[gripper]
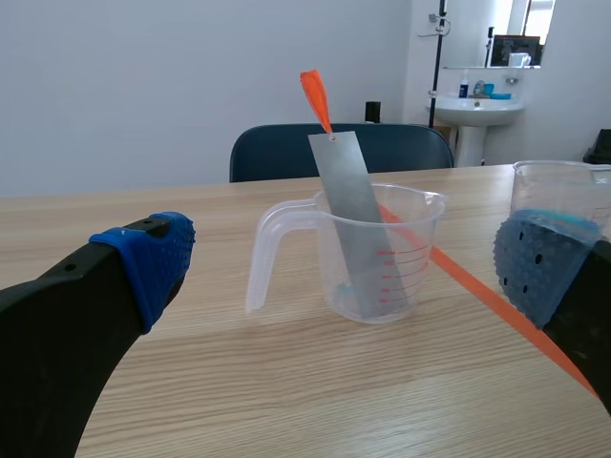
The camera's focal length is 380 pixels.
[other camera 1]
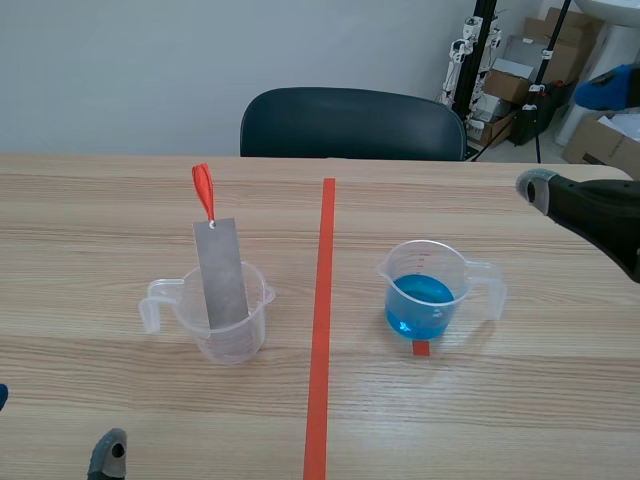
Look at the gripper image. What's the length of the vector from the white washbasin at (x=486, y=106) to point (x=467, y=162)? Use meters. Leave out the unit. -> 0.34
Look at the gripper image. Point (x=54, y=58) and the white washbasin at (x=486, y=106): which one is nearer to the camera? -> point (x=54, y=58)
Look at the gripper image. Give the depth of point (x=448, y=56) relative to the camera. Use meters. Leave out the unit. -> 2.30
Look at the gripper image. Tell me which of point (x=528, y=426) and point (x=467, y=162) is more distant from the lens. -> point (x=467, y=162)
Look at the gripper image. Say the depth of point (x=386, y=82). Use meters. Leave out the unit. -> 2.09
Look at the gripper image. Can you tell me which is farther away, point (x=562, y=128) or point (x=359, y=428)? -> point (x=562, y=128)
